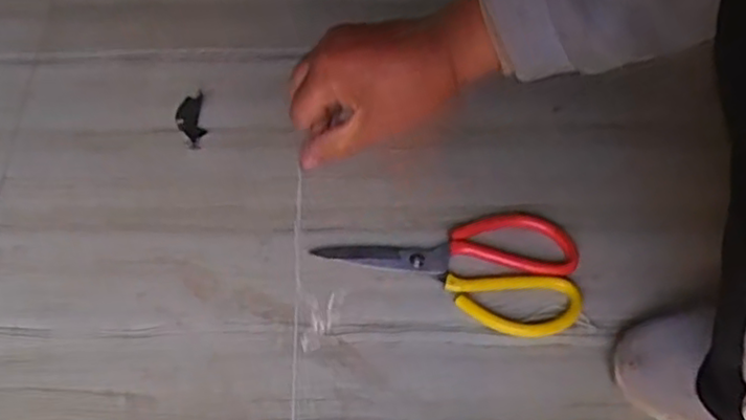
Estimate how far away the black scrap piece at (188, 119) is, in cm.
63.3
